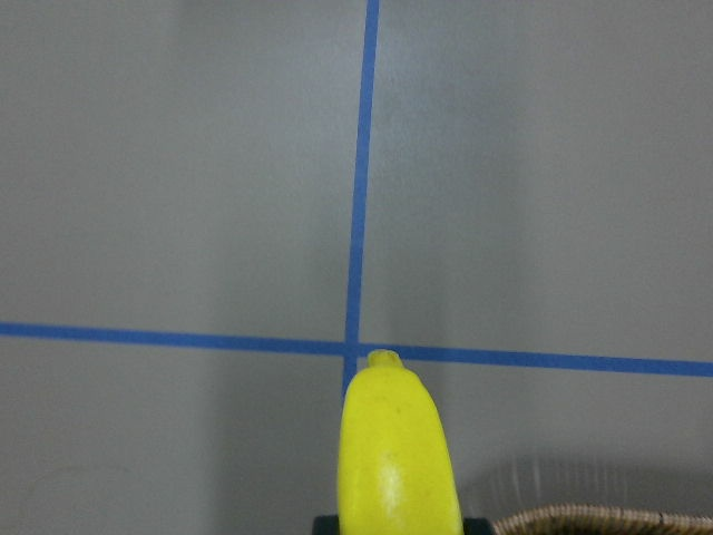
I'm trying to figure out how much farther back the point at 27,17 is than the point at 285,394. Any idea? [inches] I'd say 2.5 inches.
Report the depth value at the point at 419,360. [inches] Somewhere near 14.2 inches.
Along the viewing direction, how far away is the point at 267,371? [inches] It's 14.3 inches away.
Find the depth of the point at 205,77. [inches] Roughly 16.0 inches.
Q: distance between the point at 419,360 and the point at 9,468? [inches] Around 11.8 inches, point to point.
